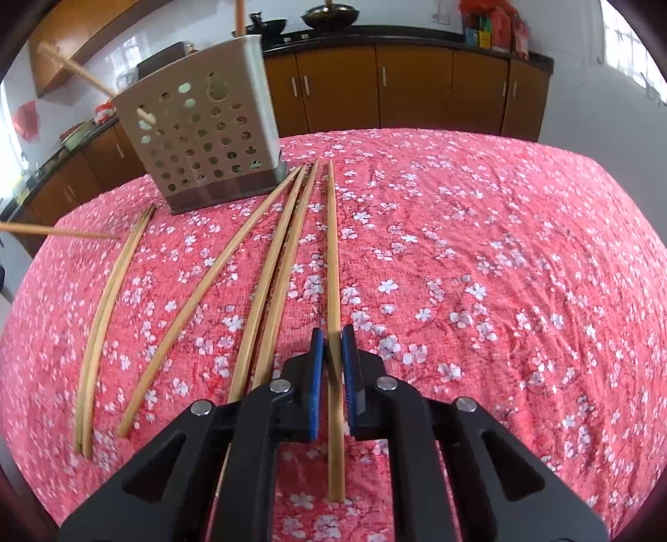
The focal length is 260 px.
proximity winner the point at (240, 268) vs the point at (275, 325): The point at (275, 325).
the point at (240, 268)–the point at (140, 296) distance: 3.6 inches.
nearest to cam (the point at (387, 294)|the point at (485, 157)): The point at (387, 294).
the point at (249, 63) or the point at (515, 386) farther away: The point at (249, 63).
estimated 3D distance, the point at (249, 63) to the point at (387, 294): 7.2 inches.
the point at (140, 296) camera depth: 6.3 inches.
